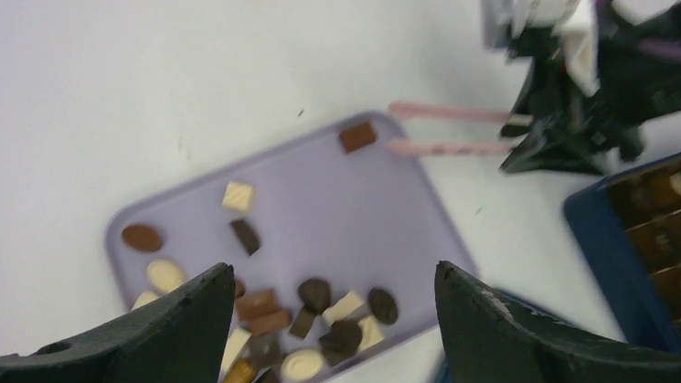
Operator: The dark round at (314, 288) width in millimeters?
Robot: The width across the dark round at (314, 288) works out to 28 millimetres.
Operator: Along the viewing direction, how far away is the chocolate at (382, 303) in millimeters?
Robot: In camera coordinates, the chocolate at (382, 303) has a depth of 361 millimetres.
Operator: How distant is the chocolate at (382, 303) from the dark round at (314, 288) in millimeters?
Robot: The actual distance between the dark round at (314, 288) and the chocolate at (382, 303) is close to 64 millimetres.
